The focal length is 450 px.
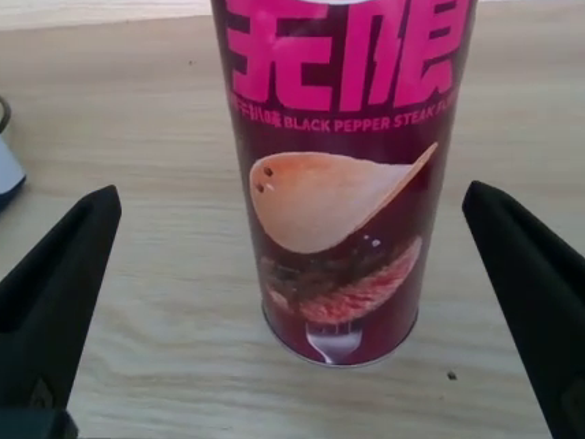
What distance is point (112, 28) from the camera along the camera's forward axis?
46.1 cm

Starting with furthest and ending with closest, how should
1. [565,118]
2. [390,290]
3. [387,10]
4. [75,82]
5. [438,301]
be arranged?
[75,82] > [565,118] > [438,301] > [390,290] > [387,10]

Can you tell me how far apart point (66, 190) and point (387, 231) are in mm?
216

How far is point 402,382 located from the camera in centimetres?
17.2

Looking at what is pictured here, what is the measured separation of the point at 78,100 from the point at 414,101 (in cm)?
32.4

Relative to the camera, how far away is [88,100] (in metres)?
0.349

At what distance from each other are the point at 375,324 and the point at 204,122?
0.676ft

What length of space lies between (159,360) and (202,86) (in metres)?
0.234

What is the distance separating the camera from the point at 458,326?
18.7 cm

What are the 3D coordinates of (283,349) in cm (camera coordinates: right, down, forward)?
(-0.4, 5.3, 18.4)

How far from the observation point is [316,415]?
0.541 feet

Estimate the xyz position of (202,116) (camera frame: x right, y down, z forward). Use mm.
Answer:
(-64, -73, 318)

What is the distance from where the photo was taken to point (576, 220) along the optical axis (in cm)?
22.0

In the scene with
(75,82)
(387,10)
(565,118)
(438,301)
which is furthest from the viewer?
(75,82)

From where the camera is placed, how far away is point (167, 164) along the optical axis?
279 millimetres

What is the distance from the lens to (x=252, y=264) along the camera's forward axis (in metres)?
0.216

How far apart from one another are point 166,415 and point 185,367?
0.020 m

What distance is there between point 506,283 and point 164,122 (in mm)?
268

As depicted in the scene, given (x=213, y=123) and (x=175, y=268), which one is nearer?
(x=175, y=268)

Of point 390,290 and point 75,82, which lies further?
point 75,82

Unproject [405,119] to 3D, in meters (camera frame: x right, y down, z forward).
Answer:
(0.026, -0.023, 0.107)

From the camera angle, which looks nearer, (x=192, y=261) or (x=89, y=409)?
(x=89, y=409)

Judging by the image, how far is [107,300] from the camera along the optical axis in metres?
0.206
